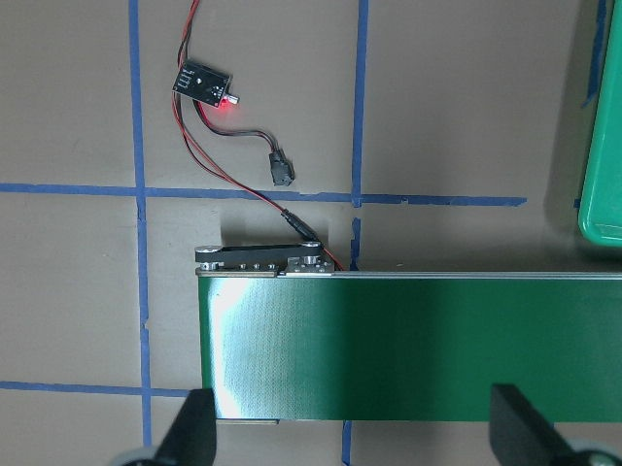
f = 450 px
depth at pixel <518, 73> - 18.5 inches.
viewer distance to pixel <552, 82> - 18.5 inches.
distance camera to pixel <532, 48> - 18.3 inches.
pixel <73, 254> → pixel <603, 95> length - 23.3 inches.
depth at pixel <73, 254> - 20.2 inches.
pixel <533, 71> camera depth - 18.5 inches.
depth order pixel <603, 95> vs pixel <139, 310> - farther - Pixel <139, 310>.
